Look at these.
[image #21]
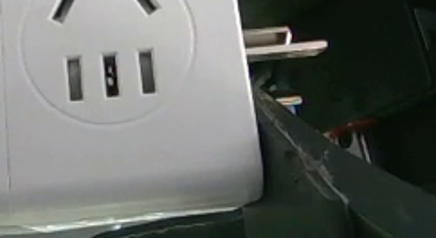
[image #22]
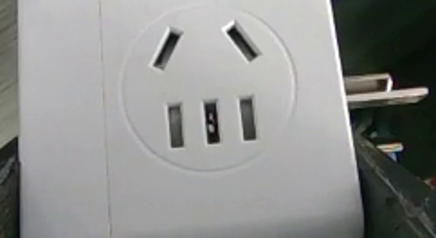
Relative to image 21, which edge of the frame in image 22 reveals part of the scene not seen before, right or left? Left
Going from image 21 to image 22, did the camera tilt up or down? Up
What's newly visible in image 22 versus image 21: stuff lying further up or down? Up
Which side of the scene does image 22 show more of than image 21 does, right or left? Left
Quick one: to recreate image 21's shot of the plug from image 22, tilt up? No
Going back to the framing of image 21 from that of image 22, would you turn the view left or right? Right
